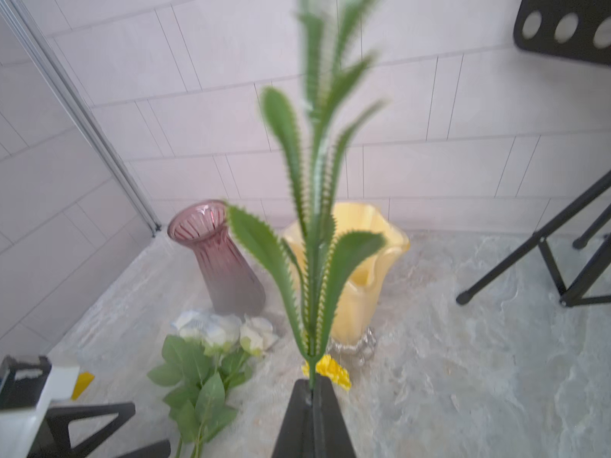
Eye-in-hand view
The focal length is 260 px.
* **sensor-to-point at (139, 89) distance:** 61 cm
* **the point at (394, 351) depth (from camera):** 41 cm
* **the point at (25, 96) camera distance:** 57 cm
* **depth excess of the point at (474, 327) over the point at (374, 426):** 7 cm
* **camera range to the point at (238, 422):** 38 cm
